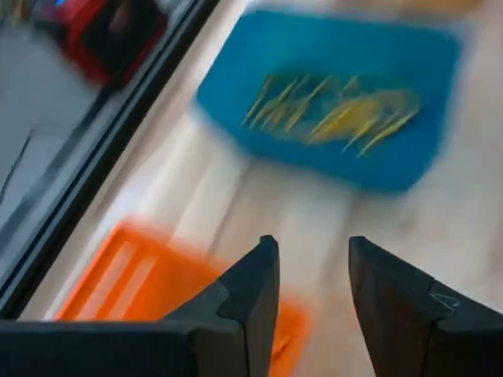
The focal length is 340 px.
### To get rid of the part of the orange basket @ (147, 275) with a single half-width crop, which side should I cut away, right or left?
left

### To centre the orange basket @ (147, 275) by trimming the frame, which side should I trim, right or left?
right

